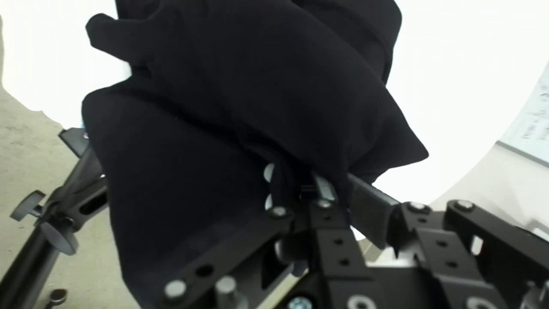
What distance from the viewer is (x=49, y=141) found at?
124.5 cm

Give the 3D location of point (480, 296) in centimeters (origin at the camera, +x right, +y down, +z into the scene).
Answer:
(4.9, 3.4, 7.5)

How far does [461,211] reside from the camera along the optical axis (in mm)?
120

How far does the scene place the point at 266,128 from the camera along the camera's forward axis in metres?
0.153

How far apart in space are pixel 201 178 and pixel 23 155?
143.2cm

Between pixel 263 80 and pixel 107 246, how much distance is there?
171.7cm

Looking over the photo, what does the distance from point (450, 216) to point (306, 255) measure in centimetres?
5.7

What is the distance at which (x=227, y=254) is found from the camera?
9.8 centimetres

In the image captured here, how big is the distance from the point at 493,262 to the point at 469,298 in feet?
0.122

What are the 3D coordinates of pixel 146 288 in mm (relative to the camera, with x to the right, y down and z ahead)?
(-70, 71, 169)

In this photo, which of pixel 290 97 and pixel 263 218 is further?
pixel 290 97

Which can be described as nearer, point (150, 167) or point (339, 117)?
point (339, 117)

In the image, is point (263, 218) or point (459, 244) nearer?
point (459, 244)

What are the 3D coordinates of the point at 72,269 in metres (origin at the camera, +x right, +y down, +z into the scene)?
(-1.019, 0.572, 1.578)

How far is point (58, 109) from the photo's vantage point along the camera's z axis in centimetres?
44.4

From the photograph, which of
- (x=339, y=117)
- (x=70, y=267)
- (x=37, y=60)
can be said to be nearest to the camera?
(x=339, y=117)

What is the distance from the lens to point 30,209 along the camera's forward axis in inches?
12.82

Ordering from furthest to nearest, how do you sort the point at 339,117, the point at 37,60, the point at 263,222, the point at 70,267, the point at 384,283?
the point at 70,267 > the point at 37,60 > the point at 339,117 > the point at 263,222 > the point at 384,283

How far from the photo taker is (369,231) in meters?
0.134

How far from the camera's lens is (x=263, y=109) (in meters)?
0.154

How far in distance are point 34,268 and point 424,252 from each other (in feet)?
1.020

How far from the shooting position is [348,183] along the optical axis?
149 mm

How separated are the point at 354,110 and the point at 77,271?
1.879 meters
